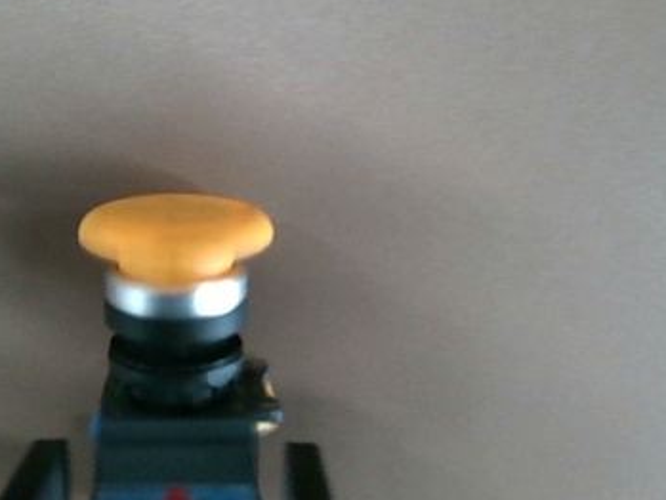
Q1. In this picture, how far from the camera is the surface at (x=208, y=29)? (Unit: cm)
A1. 15.5 centimeters

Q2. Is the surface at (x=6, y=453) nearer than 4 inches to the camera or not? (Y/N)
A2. N

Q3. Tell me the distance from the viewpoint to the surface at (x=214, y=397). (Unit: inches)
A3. 5.9 inches

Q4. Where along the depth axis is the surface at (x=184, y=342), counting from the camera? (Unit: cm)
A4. 14.2 centimeters

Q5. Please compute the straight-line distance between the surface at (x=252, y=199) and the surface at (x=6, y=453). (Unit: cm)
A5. 8.5 centimeters

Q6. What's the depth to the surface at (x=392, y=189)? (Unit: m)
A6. 0.174 meters

